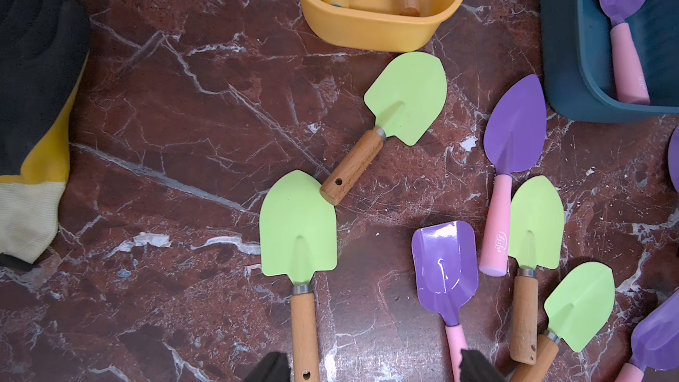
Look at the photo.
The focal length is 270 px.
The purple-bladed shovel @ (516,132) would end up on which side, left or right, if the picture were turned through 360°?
Right
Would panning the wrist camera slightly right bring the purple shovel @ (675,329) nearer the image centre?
Yes
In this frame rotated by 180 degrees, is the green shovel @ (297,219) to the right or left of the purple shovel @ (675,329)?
Right
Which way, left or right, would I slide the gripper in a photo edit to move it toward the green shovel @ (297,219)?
Left
